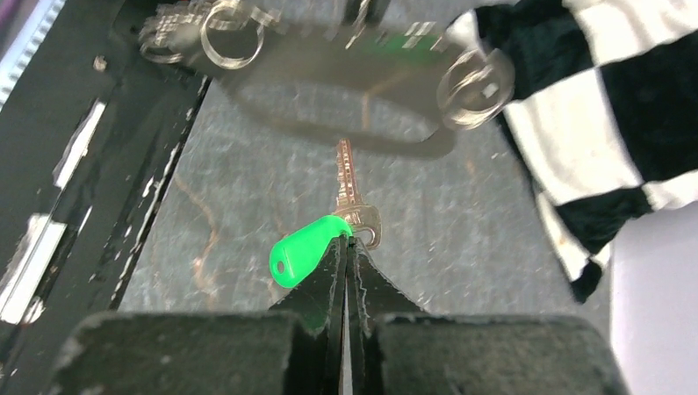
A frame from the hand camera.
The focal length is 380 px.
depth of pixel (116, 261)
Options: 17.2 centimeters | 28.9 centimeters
28.9 centimeters
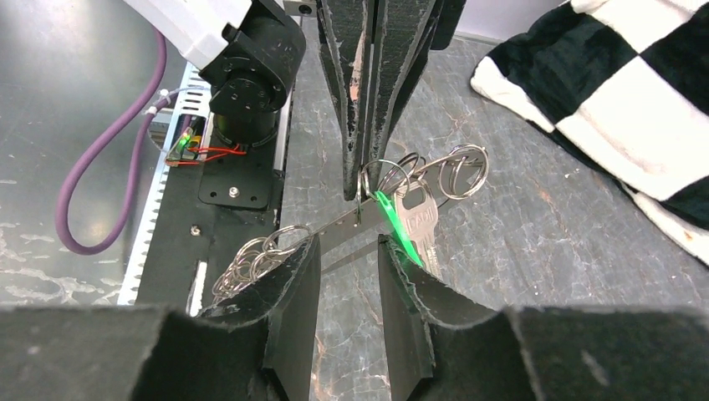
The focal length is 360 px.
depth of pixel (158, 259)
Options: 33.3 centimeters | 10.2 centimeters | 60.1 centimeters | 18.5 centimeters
33.3 centimeters
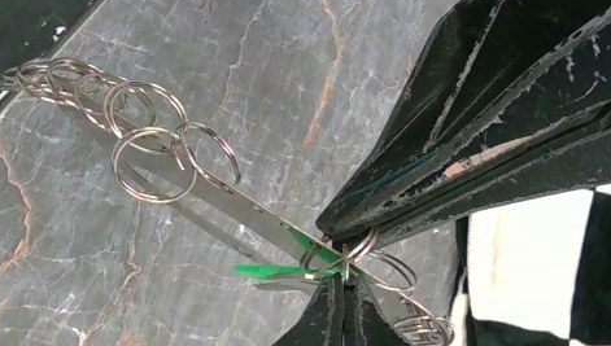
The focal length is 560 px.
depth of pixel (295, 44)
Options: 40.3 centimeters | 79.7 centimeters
40.3 centimeters
